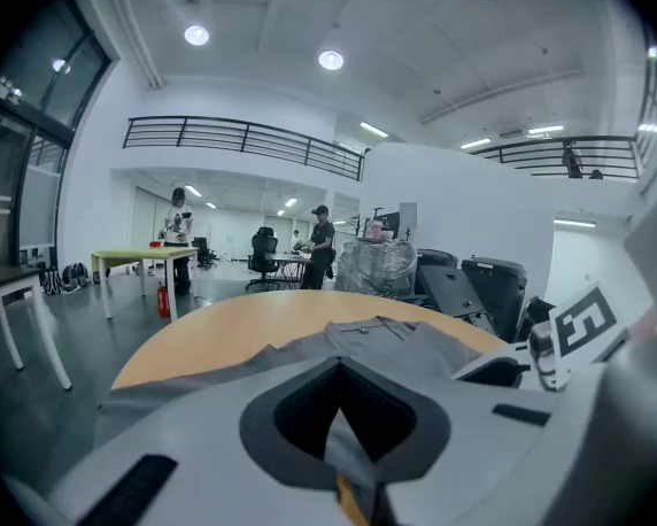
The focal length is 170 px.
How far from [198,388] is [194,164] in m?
4.446

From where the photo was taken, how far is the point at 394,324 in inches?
19.67

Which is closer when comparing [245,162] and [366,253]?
[366,253]

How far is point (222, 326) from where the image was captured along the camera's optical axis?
0.383 metres

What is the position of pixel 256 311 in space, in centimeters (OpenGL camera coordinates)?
(-22.2, -14.9, -50.3)

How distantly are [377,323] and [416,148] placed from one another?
11.805ft

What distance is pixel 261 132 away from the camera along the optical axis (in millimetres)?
3376

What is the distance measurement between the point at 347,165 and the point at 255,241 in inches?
124.96

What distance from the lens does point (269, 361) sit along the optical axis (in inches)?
10.56

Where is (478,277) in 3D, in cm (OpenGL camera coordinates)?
(123.8, -10.8, -115.8)

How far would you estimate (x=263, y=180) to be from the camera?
3.835 meters

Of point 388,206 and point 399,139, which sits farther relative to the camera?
point 399,139

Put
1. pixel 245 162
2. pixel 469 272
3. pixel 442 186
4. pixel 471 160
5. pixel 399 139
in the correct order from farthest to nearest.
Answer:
pixel 399 139 → pixel 245 162 → pixel 442 186 → pixel 471 160 → pixel 469 272

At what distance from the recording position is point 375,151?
3.952 metres

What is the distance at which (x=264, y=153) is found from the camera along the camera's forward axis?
3603mm

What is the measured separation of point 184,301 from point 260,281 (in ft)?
4.807

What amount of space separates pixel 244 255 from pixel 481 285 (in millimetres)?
7222

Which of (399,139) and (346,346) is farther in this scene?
(399,139)

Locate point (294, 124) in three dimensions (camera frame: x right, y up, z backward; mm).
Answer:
(-882, 3521, -3755)

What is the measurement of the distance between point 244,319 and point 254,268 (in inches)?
117.45

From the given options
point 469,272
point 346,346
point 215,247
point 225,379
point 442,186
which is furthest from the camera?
point 215,247

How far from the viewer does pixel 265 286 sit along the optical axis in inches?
132.74

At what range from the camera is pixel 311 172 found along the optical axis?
3.927m
